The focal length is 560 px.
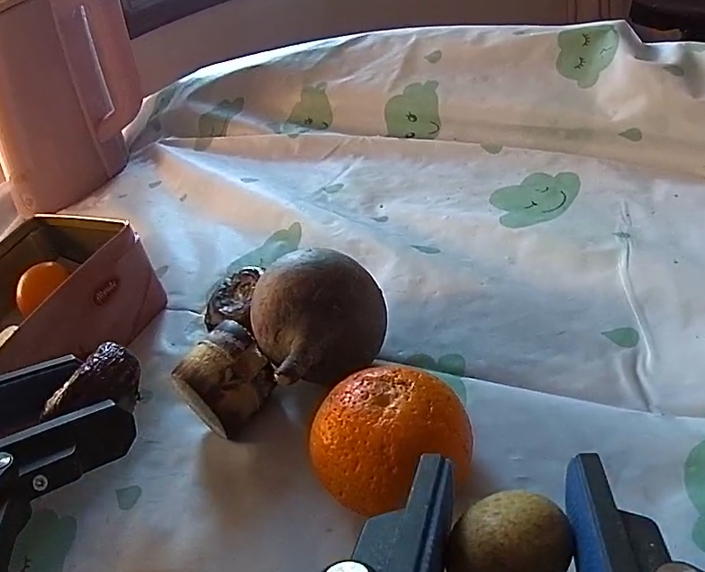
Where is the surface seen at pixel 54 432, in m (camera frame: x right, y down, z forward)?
(-0.089, 0.039, 0.140)

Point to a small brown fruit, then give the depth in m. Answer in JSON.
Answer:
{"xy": [510, 550], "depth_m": 0.090}

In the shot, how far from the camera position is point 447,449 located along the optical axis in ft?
0.455

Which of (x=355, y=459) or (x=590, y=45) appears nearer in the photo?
(x=355, y=459)

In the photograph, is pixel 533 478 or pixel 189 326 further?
pixel 189 326

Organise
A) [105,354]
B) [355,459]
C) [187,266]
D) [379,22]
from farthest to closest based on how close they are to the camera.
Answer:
[379,22]
[187,266]
[105,354]
[355,459]

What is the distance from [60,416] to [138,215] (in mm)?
277

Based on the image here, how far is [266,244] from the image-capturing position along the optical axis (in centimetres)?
30.3

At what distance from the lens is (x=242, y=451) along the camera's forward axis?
19.0 cm

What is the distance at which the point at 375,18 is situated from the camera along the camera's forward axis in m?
1.507

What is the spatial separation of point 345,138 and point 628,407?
279mm

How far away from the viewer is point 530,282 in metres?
0.220

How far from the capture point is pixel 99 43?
43.2 cm

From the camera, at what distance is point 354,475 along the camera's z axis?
13.9 cm

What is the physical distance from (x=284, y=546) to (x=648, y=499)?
10.9cm

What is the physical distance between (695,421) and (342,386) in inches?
4.29

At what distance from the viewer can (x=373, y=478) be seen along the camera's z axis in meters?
0.136

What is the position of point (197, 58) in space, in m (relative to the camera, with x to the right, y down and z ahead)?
(-0.407, -0.547, 1.246)
